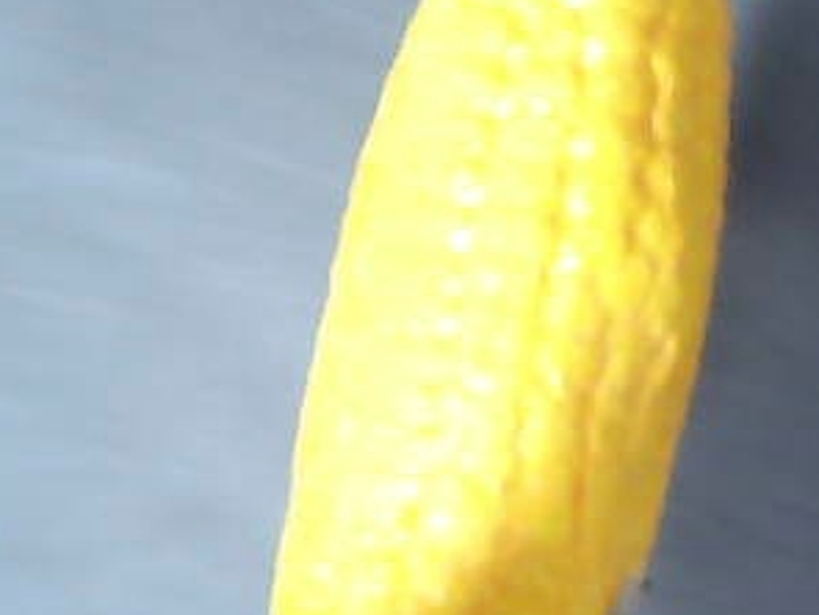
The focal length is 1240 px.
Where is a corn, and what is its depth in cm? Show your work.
Location: (502, 433)
Edges: (300, 413), (666, 487)
Size in pixels = √((666 - 300)² + (487 - 413)²) = 373 px
Physical size ≈ 3.5 cm
Depth = focal length × physical size / size in pixels = 1240 × 3.5 / 373 = 11.6 cm
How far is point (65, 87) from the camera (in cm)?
23.4
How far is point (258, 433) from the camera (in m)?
0.223
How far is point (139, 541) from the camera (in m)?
0.231
